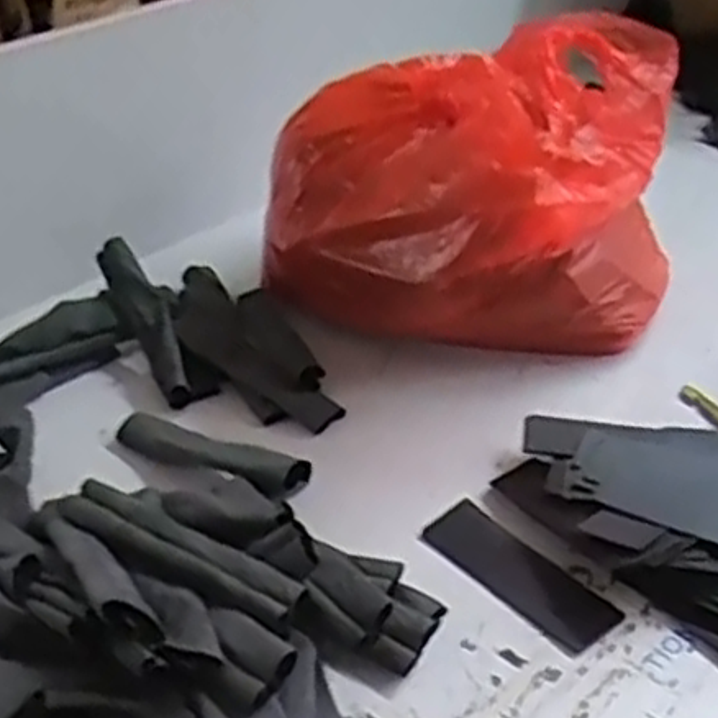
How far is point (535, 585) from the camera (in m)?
0.69
